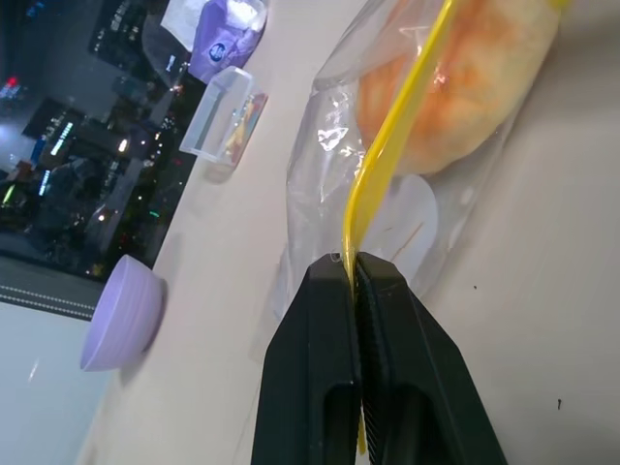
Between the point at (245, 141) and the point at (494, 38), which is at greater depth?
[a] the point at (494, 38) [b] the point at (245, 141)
b
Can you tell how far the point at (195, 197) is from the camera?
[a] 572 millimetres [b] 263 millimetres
a
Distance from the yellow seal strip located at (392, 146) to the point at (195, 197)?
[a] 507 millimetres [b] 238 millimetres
a
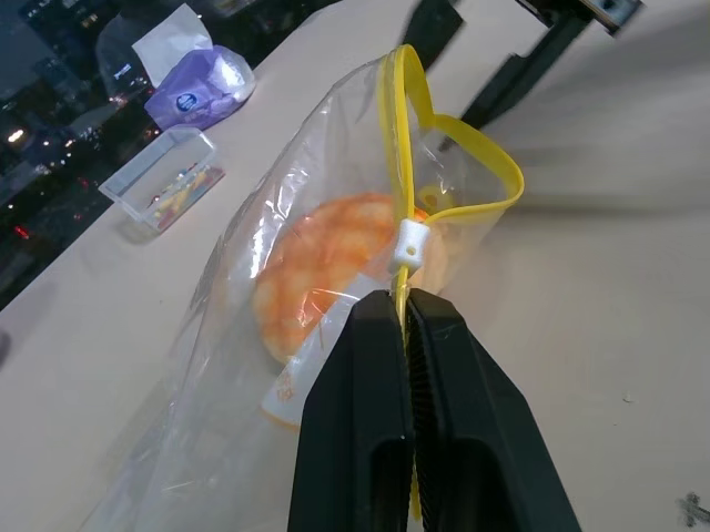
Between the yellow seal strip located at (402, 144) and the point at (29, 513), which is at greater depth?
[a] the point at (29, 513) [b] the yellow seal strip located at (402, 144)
a
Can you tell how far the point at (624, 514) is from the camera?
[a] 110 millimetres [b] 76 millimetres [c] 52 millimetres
a
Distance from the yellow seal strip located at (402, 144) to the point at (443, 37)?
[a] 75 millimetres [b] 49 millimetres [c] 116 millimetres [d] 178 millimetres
c
